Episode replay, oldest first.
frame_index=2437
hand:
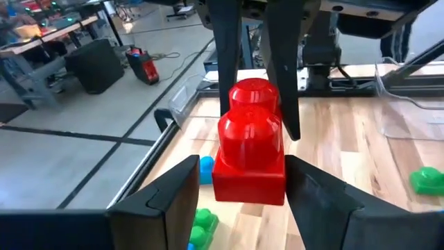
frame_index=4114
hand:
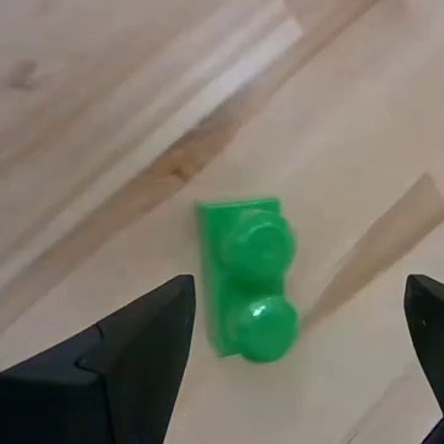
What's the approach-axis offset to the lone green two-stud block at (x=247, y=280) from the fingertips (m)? 0.043 m
